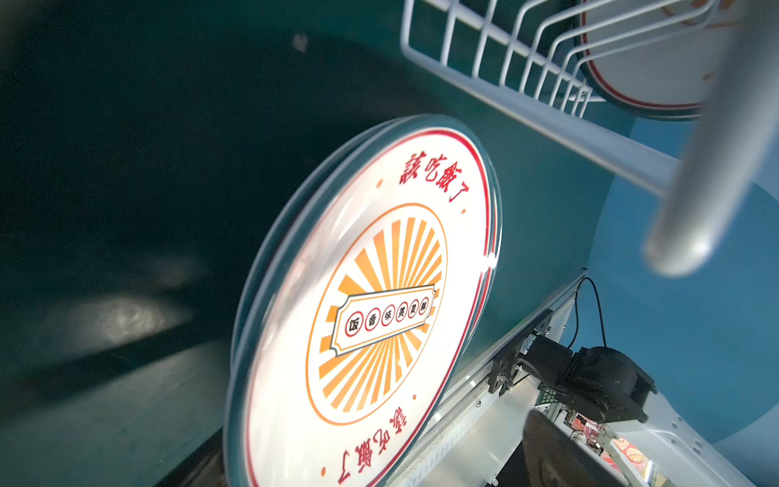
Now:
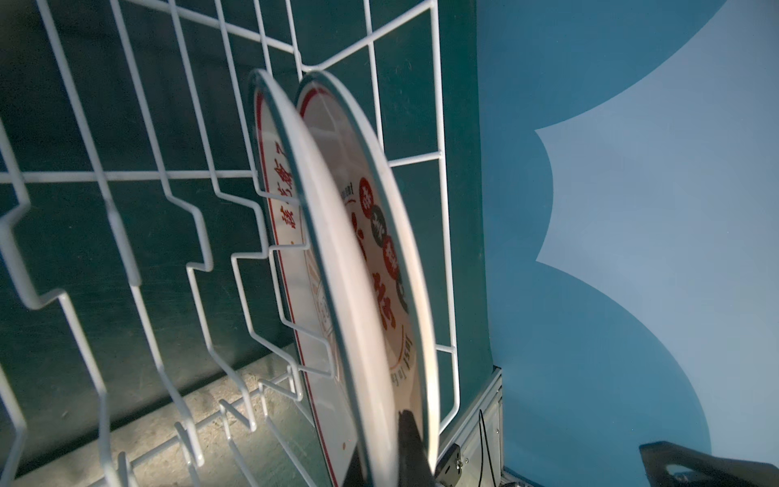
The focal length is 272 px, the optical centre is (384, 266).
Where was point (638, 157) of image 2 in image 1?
out of view
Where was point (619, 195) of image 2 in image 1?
out of view
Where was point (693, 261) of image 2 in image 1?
out of view
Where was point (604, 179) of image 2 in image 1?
out of view
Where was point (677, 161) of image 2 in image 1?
out of view
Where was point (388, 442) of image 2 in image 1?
moved
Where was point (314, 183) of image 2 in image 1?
moved
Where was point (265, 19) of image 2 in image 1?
out of view
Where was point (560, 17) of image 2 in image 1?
out of view
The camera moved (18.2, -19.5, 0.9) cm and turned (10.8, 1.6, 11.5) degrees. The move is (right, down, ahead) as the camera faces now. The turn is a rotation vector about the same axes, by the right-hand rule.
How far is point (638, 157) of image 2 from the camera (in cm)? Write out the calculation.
Match in image 1: out of view, so can't triangulate
Depth ≈ 39.1 cm
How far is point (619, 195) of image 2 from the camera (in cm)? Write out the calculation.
Match in image 1: out of view, so can't triangulate
Depth ≈ 41.5 cm
